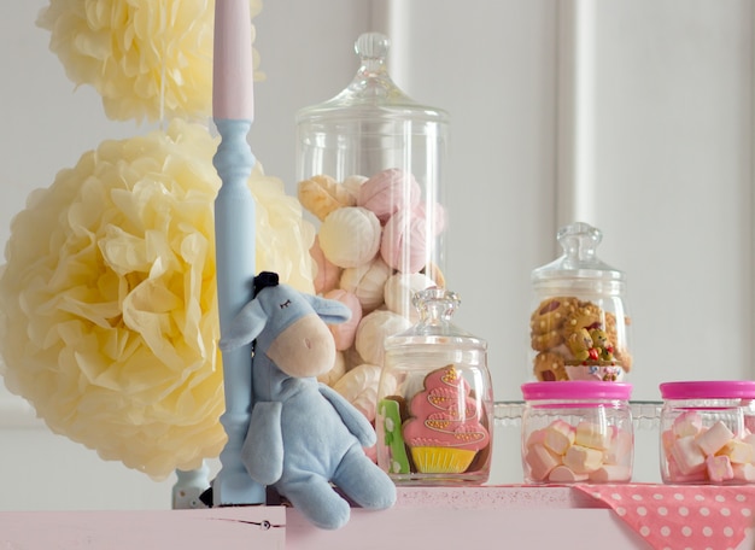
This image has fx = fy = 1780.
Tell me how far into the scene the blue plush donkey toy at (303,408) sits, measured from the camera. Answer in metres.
Its depth is about 1.527 metres.
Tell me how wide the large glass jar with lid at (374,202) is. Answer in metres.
0.147 metres or so.
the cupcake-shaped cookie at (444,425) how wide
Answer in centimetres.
Looks like 7.7 centimetres.
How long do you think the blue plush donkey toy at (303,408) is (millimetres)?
Roughly 226 millimetres.
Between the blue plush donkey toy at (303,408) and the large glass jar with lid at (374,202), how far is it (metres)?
Approximately 0.365 metres.
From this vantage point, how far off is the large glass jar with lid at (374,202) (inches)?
Somewhere near 72.2 inches.
